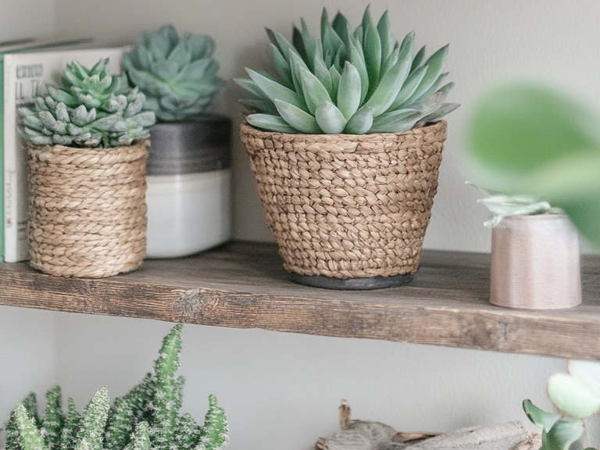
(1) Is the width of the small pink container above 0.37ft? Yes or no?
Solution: No.
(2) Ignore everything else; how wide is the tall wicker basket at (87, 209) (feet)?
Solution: About 0.4ft.
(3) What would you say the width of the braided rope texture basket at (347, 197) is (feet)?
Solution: About 0.5ft.
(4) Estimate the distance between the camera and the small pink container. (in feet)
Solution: About 4.4ft.
